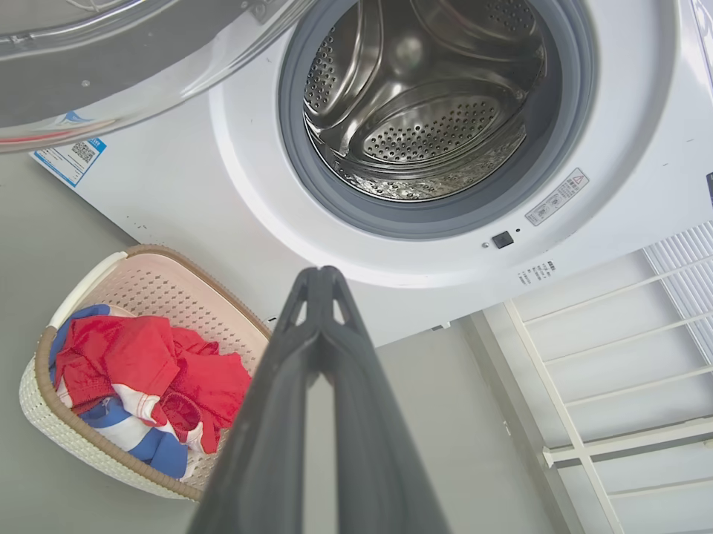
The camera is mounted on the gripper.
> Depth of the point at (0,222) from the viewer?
43.1 cm.
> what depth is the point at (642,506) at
Roughly 171.2 cm from the viewpoint.
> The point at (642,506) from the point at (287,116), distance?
227.3 cm
